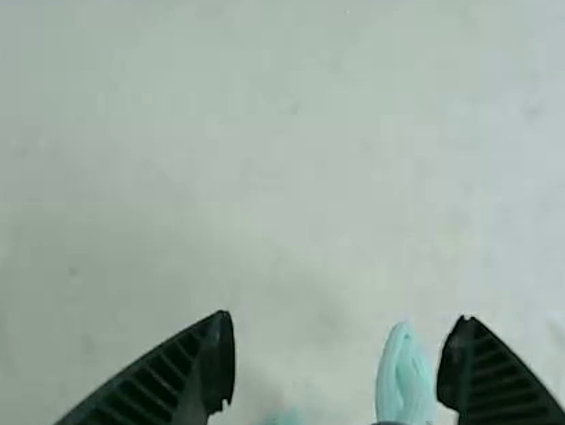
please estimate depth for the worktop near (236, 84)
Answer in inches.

around 13.4 inches

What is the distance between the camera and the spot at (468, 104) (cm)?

around 32.8 centimetres

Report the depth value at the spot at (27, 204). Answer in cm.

around 32.8 centimetres

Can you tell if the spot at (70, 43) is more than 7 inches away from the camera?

yes

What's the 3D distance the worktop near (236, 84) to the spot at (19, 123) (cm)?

around 12.1 centimetres

